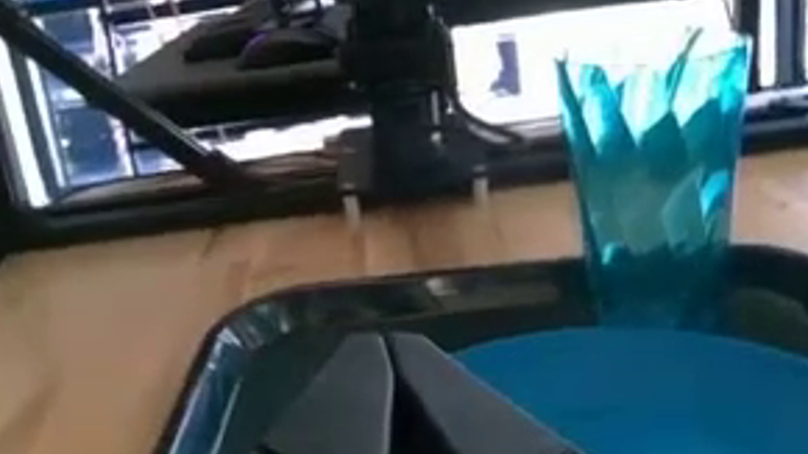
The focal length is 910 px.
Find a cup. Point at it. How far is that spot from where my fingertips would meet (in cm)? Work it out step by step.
Where the fingertips would meet: at (394, 371), depth ≈ 10.9 cm
Cup: at (653, 115), depth ≈ 44.7 cm
Ahead = object depth - fingertip depth = 44.7 - 10.9 = 33.8 cm
Right of the fingertips ≈ 16.1 cm
Down from the fingertips ≈ -6.9 cm
Distance = √(ahead² + right² + down²) = √(33.8² + 16.1² + (-6.9)²) = 38.1 cm
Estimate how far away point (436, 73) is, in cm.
73.0
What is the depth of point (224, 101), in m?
1.066
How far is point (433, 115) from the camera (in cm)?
75.3
